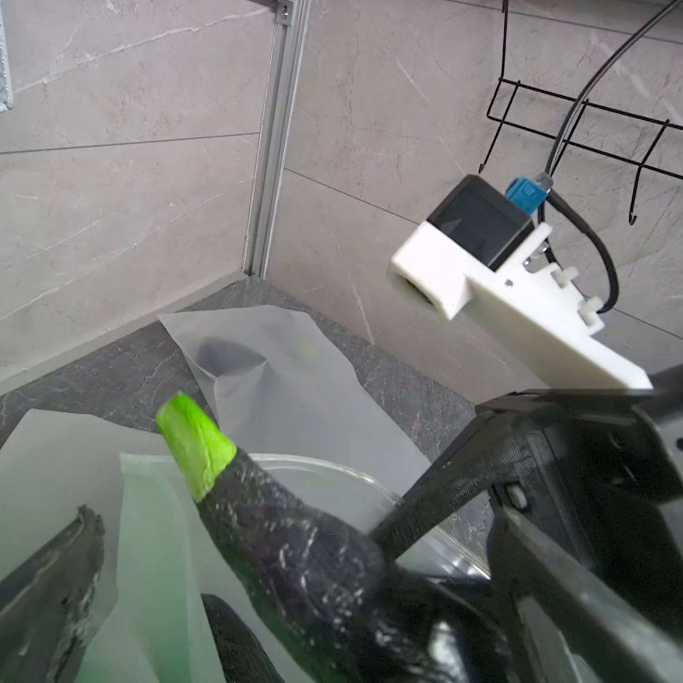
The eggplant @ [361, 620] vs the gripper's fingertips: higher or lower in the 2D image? In the 2D image, the eggplant @ [361, 620] appears lower than the gripper's fingertips.
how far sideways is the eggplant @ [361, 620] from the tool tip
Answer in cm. For the eggplant @ [361, 620]: 1.5 cm right.
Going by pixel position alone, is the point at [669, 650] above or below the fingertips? In the picture, the point at [669, 650] is below the fingertips.
